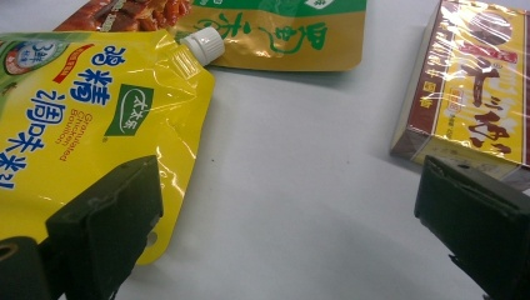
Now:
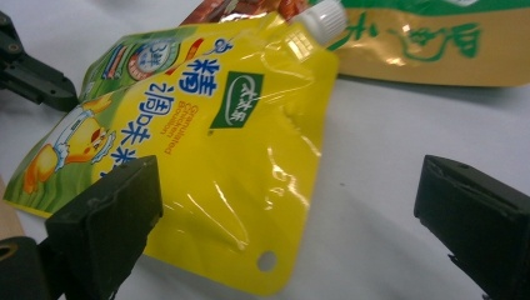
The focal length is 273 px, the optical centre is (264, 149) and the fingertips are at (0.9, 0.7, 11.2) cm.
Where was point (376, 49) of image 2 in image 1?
[249, 44]
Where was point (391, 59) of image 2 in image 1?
[260, 52]
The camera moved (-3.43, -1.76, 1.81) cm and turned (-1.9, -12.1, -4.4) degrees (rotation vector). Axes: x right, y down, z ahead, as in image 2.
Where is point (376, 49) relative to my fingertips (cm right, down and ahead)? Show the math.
Same point in image 1: (249, 44)
Lens distortion: small
Corrected for the turn = (249, 44) rotated by (1.9, 12.1, 4.4) degrees = (316, 33)
Disparity in x = 316 − 376 = -60 px
Pixels from centre = 316 − 264 = 52 px
Depth = (focal length × move right − pixels from centre × move ahead) ÷ disparity = (273 × (-3.43) − 52 × 1.81) ÷ (-60) = (-936.39 − 94.12) ÷ (-60) = -1030.51 ÷ (-60) = 17.2 cm
Right of the camera = (x − centre x) × depth ÷ focal length = (376 − 264) × 17.2 ÷ 273 = 7.1 cm
Down from the camera = (y − centre y) × depth ÷ focal length = (49 − 149) × 17.2 ÷ 273 = -6.3 cm
Offset = (right, down, depth) − fingertips = (7.1, -6.3, 17.2) − (0.9, 0.7, 11.2) = (6.2, -7.0, 6.0) cm
Would the fingertips close on that exact spot? no
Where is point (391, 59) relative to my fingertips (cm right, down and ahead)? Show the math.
Same point in image 1: (260, 52)
Lens distortion: small
Corrected for the turn = (260, 52) rotated by (1.9, 12.1, 4.4) degrees = (327, 42)
Disparity in x = 327 − 391 = -64 px
Pixels from centre = 327 − 264 = 63 px
Depth = (focal length × move right − pixels from centre × move ahead) ÷ disparity = (273 × (-3.43) − 63 × 1.81) ÷ (-64) = (-936.39 − 114.03) ÷ (-64) = -1050.42 ÷ (-64) = 16.4 cm
Right of the camera = (x − centre x) × depth ÷ focal length = (391 − 264) × 16.4 ÷ 273 = 7.6 cm
Down from the camera = (y − centre y) × depth ÷ focal length = (59 − 149) × 16.4 ÷ 273 = -5.4 cm
Offset = (right, down, depth) − fingertips = (7.6, -5.4, 16.4) − (0.9, 0.7, 11.2) = (6.7, -6.1, 5.2) cm
Would the fingertips close on that exact spot? no
